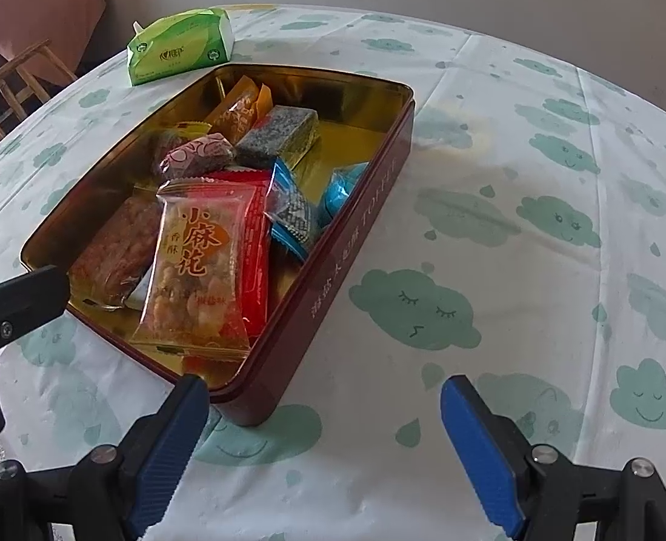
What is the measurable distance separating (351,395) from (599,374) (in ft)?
0.46

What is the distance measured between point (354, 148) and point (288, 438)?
211mm

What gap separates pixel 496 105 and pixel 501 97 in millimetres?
23

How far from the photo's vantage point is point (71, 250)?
0.21 meters

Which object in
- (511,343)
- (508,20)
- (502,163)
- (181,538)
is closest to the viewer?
(181,538)

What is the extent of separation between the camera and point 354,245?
8.04 inches

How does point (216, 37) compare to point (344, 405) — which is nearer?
point (344, 405)

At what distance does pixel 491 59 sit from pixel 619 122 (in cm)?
18.1

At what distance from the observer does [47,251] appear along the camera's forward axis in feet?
0.61

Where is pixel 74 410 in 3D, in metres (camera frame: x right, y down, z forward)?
(-0.146, 0.079, 0.163)

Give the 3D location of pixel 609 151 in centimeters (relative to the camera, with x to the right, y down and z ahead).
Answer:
(27.4, -11.8, 27.9)

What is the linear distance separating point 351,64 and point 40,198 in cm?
36.0

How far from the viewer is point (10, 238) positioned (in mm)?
250

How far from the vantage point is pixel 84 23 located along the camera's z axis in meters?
1.43

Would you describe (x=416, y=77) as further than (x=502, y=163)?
Yes

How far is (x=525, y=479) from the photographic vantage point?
0.216 feet

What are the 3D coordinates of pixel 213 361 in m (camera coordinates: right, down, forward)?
(-0.052, 0.040, 0.154)

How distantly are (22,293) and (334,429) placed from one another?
0.456 feet

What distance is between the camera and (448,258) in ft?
0.70

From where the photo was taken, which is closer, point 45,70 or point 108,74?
point 108,74

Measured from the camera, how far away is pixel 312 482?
0.15m

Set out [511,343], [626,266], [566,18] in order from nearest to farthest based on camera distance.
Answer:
[511,343]
[626,266]
[566,18]

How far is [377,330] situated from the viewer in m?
0.19
